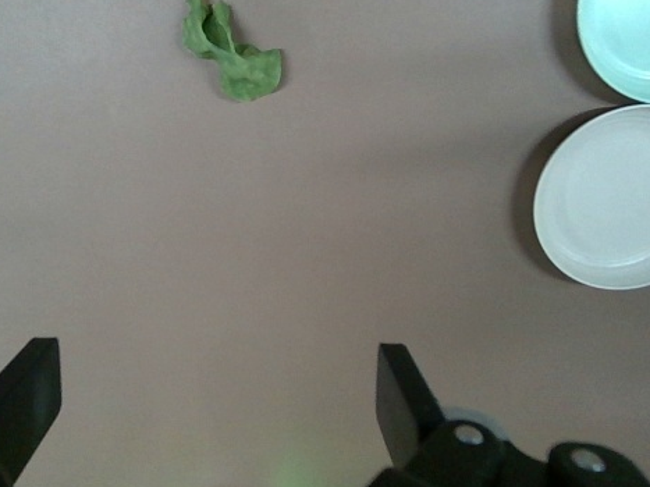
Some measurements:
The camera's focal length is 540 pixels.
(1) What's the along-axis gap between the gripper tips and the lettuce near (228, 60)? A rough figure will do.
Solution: roughly 0.35 m
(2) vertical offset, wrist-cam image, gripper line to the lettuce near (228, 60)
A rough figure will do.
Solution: up: 0.13 m
